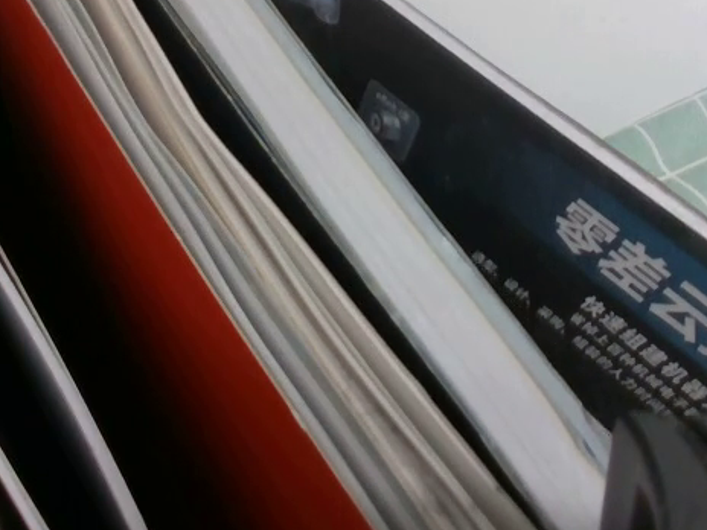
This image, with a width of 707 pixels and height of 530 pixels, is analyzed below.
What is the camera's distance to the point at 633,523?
102 millimetres

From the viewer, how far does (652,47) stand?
552mm

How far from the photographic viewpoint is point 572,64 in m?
0.52

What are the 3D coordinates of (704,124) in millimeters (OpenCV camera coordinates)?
(234, -94, 631)

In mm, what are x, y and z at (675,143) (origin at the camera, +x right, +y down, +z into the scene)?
(211, -80, 619)

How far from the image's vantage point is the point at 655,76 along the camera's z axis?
1.902 feet

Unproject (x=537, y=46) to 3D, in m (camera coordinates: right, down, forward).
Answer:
(0.095, -0.113, 0.484)

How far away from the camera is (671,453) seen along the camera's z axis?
104 millimetres

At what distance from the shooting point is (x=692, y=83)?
61.1 cm

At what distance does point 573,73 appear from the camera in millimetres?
523

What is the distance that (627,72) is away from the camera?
55.5cm

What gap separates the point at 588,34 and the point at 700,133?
0.17 m

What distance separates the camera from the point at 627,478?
0.348 feet
